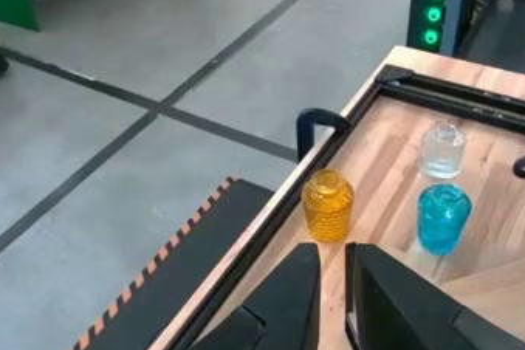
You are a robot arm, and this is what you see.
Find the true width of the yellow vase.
About 6.6 centimetres

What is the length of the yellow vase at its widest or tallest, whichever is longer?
About 10.5 centimetres

